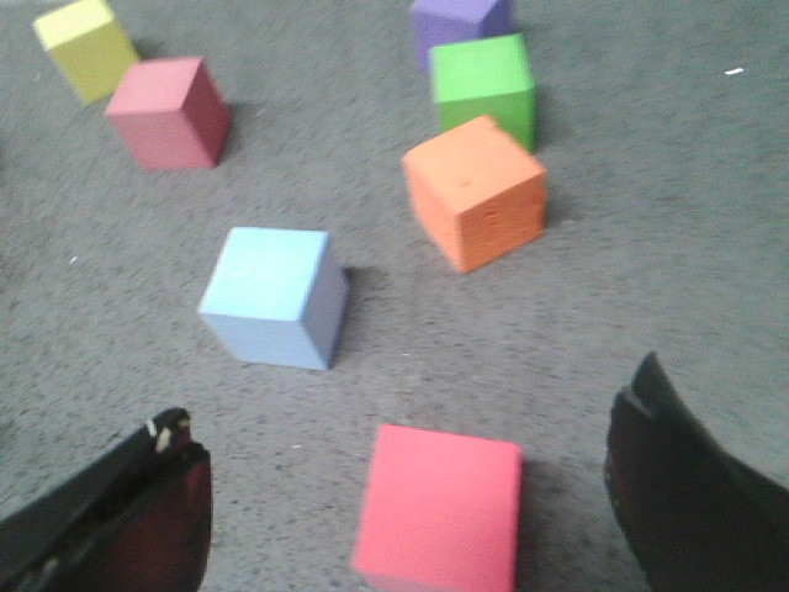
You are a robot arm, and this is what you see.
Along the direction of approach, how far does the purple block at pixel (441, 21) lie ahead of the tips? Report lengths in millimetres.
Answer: 397
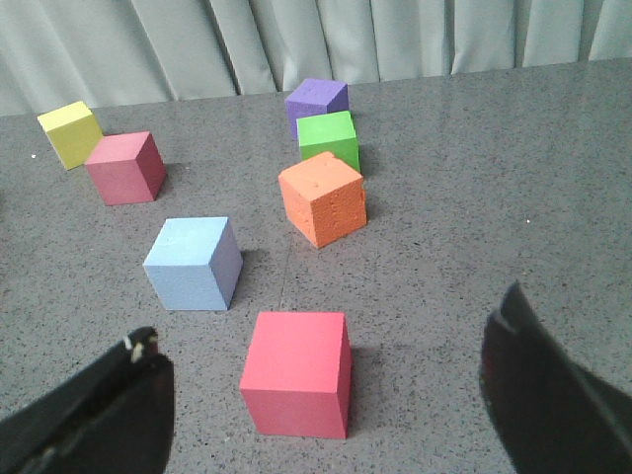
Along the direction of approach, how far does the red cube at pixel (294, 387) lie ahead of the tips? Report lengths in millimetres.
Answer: 147
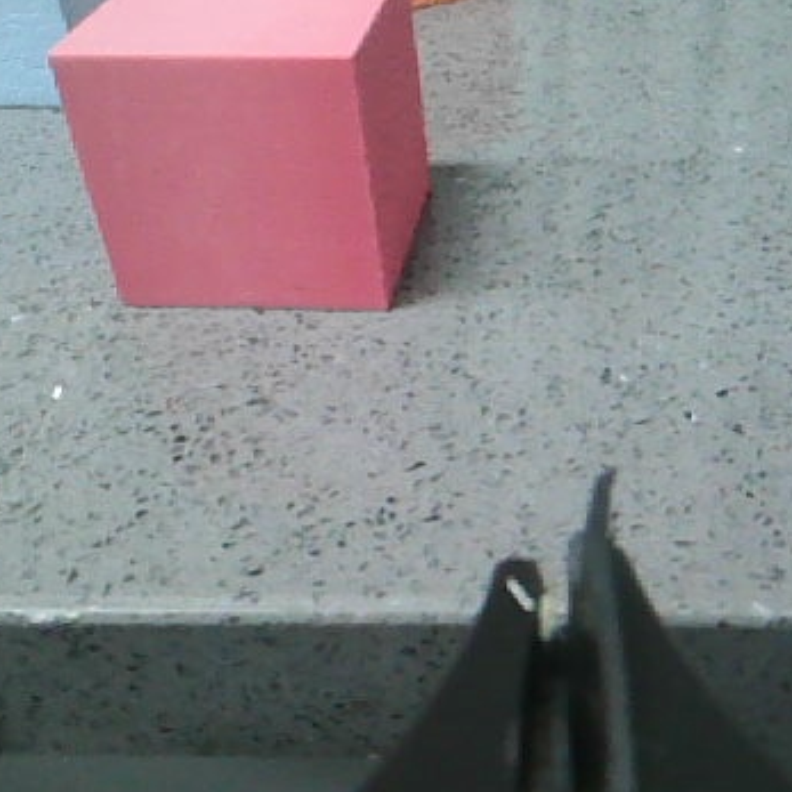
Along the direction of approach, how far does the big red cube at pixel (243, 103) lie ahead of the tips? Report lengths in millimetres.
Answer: 129
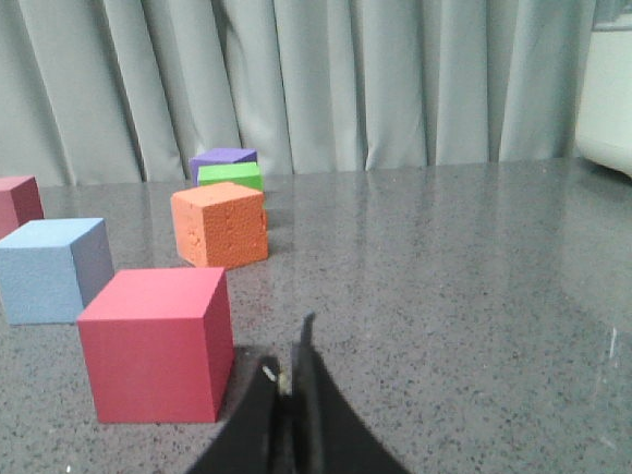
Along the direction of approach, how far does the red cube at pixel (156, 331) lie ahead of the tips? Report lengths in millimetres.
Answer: 128
